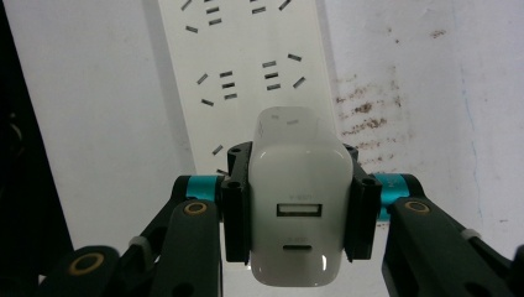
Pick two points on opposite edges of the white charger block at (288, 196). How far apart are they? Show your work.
True size ≈ 2.9 cm
Opposite edges: (251, 192), (347, 203)
Size in pixels = √((347 - 251)² + (203 - 192)²) = 97 px
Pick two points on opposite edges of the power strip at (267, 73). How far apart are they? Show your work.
True size ≈ 8.5 cm
Opposite edges: (178, 89), (325, 64)
Size in pixels = √((325 - 178)² + (89 - 64)²) = 149 px
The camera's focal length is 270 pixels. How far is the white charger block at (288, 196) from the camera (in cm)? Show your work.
Distance = focal length × true size / size in pixels = 270 × 2.9 / 97 = 8.1 cm
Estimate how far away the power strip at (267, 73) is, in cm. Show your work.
Distance = focal length × true size / size in pixels = 270 × 8.5 / 149 = 15.4 cm
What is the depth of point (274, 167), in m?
0.077
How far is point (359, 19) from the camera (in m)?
0.165
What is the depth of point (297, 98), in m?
0.149
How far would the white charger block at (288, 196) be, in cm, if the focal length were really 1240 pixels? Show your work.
Distance = focal length × true size / size in pixels = 1240 × 2.9 / 97 = 37.1 cm
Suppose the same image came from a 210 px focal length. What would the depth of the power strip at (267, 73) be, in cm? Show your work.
Distance = focal length × true size / size in pixels = 210 × 8.5 / 149 = 12.0 cm
